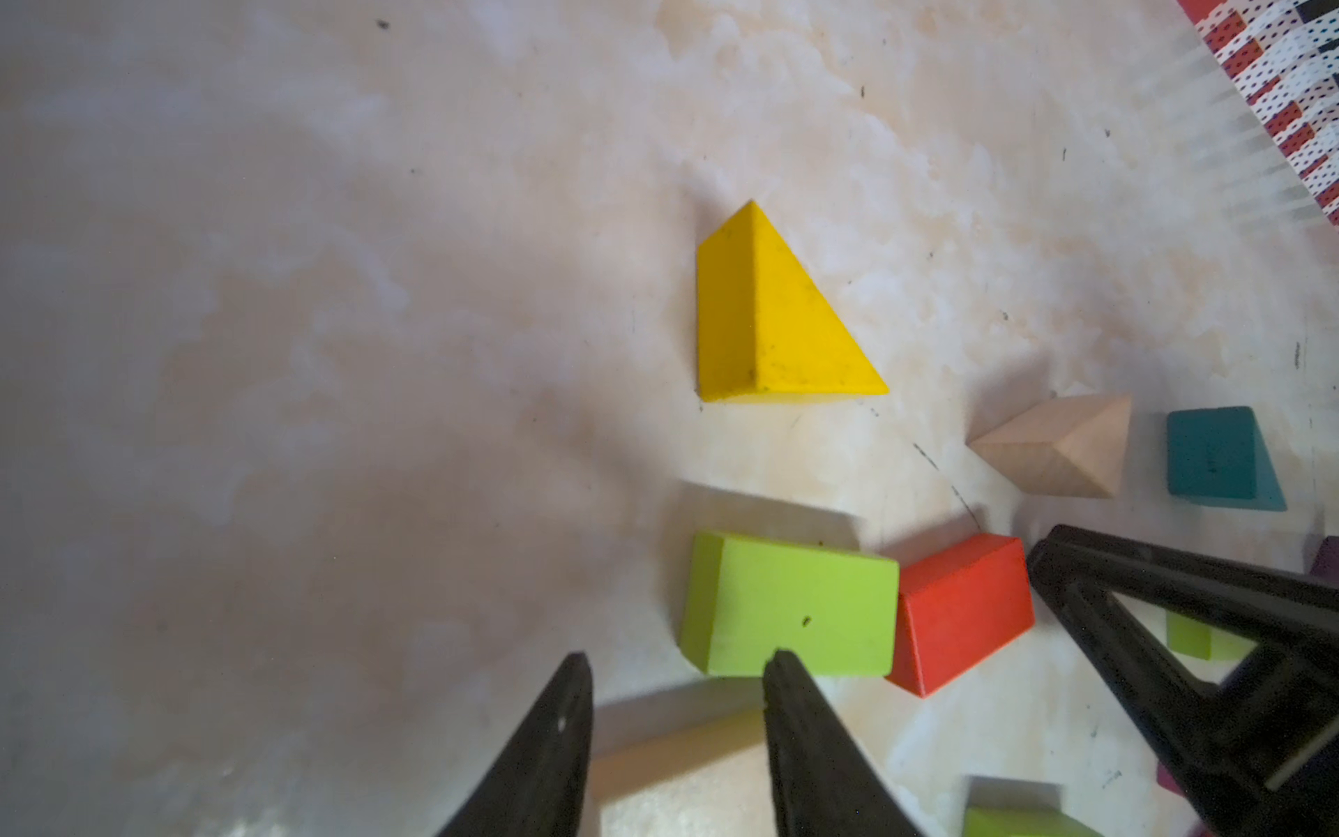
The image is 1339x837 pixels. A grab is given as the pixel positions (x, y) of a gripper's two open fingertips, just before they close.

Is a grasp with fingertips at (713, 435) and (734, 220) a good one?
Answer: Yes

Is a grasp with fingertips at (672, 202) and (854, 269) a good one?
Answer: No

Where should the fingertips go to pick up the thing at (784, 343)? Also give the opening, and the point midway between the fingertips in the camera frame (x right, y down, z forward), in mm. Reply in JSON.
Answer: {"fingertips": [[722, 191], [811, 456]], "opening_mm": 73, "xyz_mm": [25, -23, 132]}

